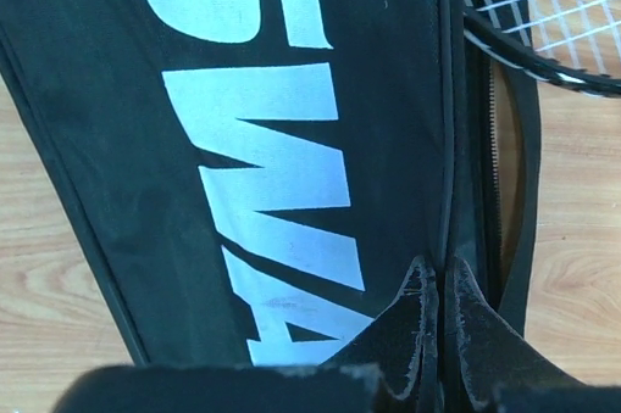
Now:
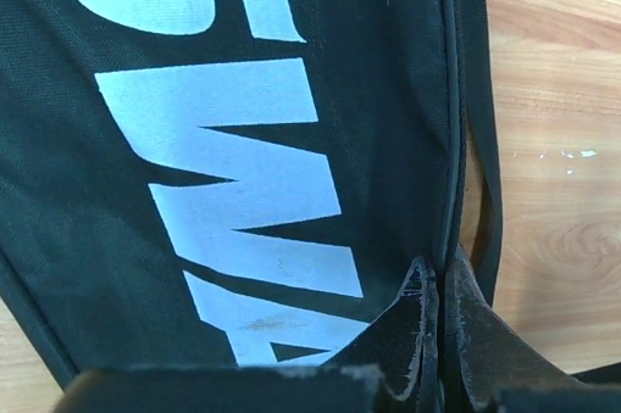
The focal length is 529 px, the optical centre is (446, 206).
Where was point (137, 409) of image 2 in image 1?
on the gripper
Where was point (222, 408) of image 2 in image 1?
on the gripper
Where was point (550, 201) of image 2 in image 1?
out of view
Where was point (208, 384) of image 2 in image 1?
on the gripper
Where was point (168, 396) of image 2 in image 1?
on the gripper
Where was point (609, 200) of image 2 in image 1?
out of view
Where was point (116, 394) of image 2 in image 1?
on the gripper
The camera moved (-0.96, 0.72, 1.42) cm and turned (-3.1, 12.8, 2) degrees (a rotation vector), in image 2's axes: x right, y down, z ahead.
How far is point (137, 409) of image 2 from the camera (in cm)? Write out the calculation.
In image 1: it moves with the camera, so can't triangulate
Depth ≈ 3.2 cm
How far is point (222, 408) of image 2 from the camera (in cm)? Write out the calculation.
In image 1: it moves with the camera, so can't triangulate
Depth ≈ 3.2 cm
